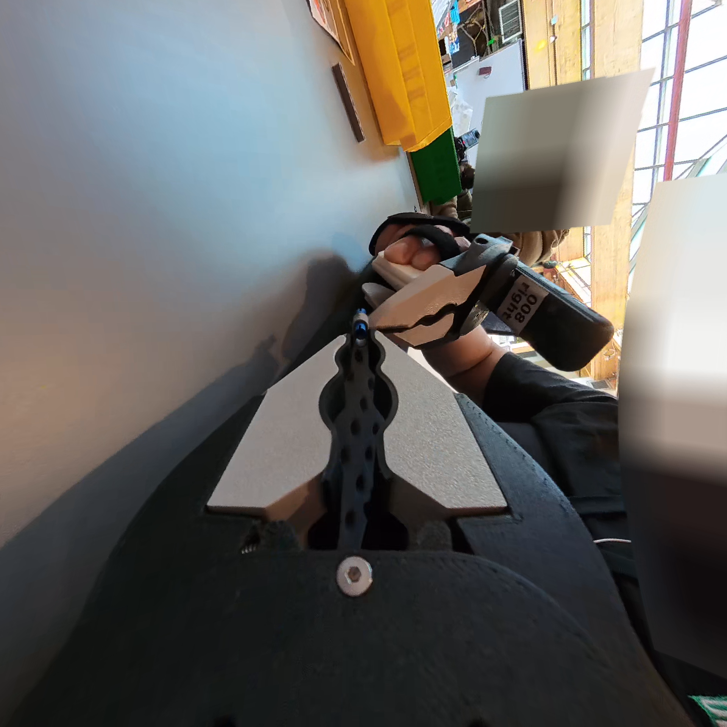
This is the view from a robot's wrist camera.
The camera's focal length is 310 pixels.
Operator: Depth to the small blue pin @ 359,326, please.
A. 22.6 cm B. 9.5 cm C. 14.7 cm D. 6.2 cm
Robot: C
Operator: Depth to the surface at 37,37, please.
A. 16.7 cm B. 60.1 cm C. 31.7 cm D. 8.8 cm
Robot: D
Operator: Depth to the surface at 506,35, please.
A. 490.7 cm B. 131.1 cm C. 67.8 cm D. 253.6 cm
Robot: A
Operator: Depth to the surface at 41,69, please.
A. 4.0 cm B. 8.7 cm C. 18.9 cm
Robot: B
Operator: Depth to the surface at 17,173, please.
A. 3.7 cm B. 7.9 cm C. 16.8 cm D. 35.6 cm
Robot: B
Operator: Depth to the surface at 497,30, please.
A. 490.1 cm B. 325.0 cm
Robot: A
